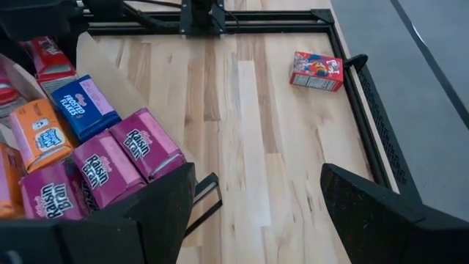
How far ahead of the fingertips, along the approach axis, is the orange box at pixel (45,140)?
10.8 cm
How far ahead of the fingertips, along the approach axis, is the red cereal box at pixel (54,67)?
18.2 cm
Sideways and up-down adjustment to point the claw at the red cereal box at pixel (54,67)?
left by 22.1 cm; up by 3.3 cm
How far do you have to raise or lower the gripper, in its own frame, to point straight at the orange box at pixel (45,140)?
down by 2.7 cm
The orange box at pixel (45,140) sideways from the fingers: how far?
left by 19.2 cm
